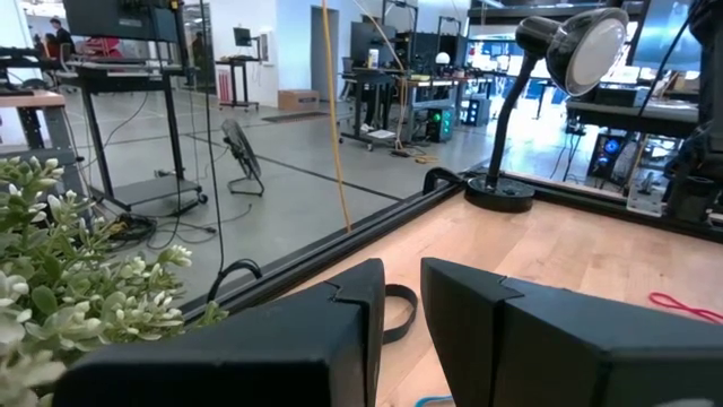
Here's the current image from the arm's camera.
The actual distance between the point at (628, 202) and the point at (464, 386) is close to 0.74 m.
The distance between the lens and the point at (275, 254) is 2.04 m.
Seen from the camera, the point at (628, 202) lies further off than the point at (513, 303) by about 0.60 m.
